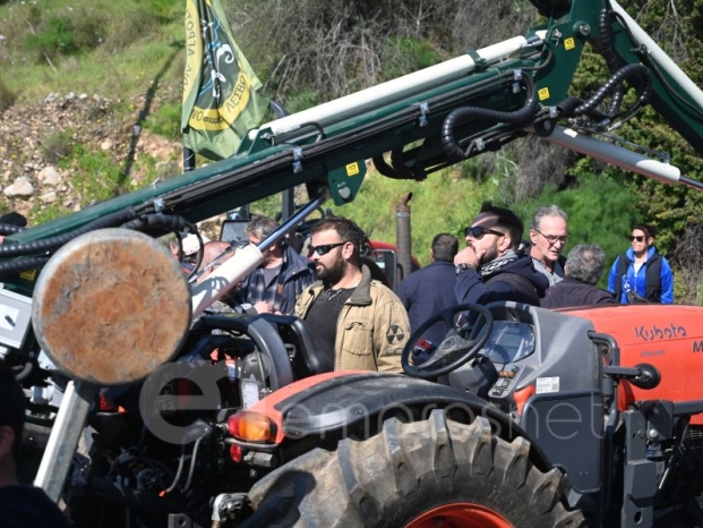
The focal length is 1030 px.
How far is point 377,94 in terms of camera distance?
468 cm

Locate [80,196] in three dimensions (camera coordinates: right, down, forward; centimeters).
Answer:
(-504, -126, 1919)

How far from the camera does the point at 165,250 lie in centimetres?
324

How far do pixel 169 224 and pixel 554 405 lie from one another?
1844mm

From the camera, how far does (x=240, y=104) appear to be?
37.9ft

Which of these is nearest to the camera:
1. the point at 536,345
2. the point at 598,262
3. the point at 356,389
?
the point at 356,389

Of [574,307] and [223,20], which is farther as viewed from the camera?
[223,20]

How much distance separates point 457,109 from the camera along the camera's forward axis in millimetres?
4827

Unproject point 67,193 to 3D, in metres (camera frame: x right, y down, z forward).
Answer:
(-5.31, -1.32, 19.23)

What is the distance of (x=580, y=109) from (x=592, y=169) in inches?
440

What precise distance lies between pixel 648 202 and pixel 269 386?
38.0 feet

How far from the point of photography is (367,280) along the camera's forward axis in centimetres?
575

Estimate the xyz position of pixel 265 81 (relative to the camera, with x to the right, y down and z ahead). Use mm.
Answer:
(-1626, -3455, 19442)

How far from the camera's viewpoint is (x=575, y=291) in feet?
21.1

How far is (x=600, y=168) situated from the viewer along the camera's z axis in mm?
15950

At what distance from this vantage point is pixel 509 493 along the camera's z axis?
402 cm

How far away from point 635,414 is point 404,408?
1.32 meters

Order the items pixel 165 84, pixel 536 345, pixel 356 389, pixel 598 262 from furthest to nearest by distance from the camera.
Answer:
pixel 165 84, pixel 598 262, pixel 536 345, pixel 356 389

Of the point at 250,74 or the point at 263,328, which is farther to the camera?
the point at 250,74

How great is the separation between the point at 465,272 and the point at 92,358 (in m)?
3.23

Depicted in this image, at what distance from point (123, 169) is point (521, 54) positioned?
1541cm

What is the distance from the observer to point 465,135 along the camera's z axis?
5.01 metres
